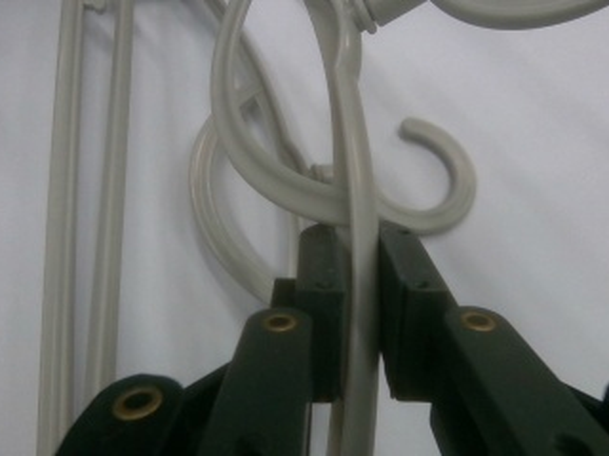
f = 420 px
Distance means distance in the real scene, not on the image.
Prompt: Point (472, 111) to point (33, 139), how far?
Response: 225 millimeters

Prompt: Point (193, 69) to point (387, 126), how far?
Response: 109 millimeters

Prompt: Point (255, 348) to point (202, 282), how far?
Response: 119 millimeters

Prompt: Along the viewing direction, how far away is point (387, 126)?
Response: 216 millimeters

Prompt: what depth is point (472, 111) at
Response: 224 millimeters

Prompt: please estimate depth for point (33, 139)
Response: 200 millimeters

Prompt: What's the distance to point (432, 97) from the camera position?
Response: 227 millimeters

